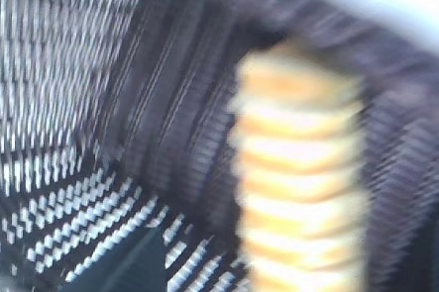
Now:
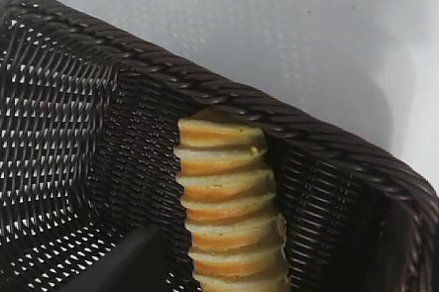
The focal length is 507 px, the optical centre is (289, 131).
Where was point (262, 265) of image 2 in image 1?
[335, 255]
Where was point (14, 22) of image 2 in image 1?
out of view
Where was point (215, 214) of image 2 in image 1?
[283, 189]
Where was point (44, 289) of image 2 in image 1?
[46, 264]
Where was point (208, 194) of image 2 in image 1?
[276, 164]
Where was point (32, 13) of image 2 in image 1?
out of view
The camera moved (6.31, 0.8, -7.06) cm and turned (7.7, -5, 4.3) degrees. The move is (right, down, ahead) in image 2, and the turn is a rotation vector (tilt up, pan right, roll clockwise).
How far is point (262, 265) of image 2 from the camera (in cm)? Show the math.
Match in image 1: (335, 255)
Lens distortion: small
Without the rotation = (335, 255) rotated by (-7.7, 5, -4.3) degrees = (396, 326)
Parallax in x = 396 - 262 = 134 px
Pixels from centre = 396 - 289 = 107 px
Depth = (focal length * move right - pixels from centre * move ahead) / parallax = (507 * 6.31 - 107 * (-7.06)) / 134 = (3199.17 - (-755.42)) / 134 = 3954.59 / 134 = 29.5 cm
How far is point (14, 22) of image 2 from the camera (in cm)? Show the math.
Match in image 1: out of view, so can't triangulate
Depth ≈ 29.1 cm
